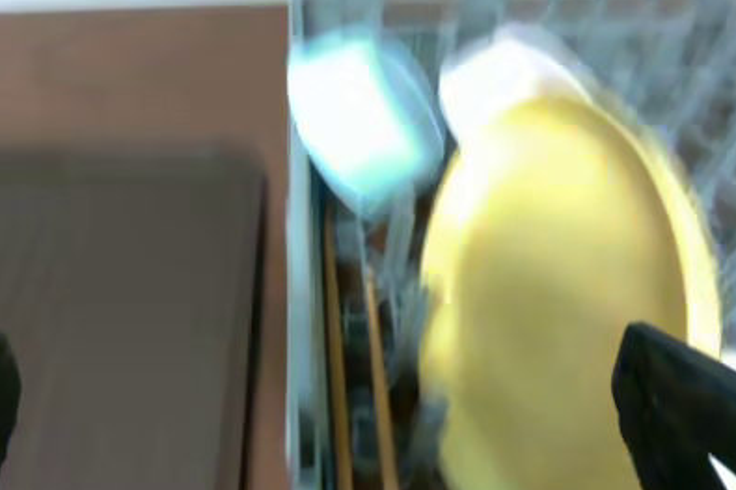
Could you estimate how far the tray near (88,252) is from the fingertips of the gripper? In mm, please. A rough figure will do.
~350 millimetres.
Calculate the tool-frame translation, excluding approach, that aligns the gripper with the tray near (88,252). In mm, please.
Left 148 millimetres, then down 157 millimetres.
